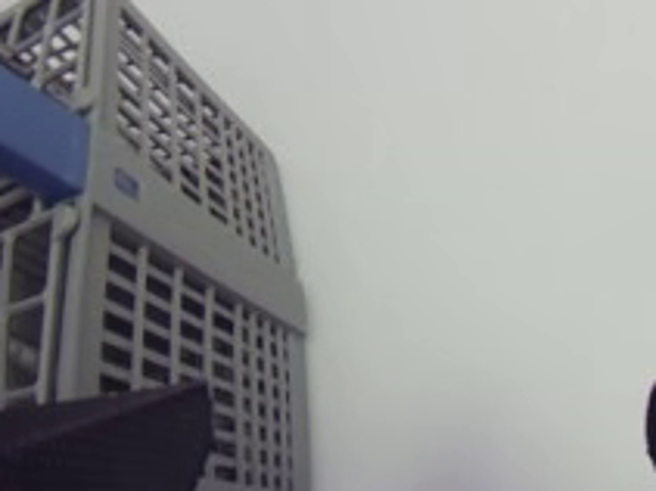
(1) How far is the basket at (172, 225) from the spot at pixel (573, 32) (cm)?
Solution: Straight line: 16.8 cm.
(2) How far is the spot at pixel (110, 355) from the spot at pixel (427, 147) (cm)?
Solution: Straight line: 14.8 cm.
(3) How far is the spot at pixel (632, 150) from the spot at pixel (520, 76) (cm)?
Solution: Straight line: 5.3 cm.
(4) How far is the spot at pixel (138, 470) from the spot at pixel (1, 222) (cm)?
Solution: Straight line: 10.0 cm.
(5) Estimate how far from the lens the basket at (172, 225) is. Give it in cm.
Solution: About 17.7 cm from the camera.
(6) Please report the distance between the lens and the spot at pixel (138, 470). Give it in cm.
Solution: The camera is 8.2 cm from the spot at pixel (138, 470).
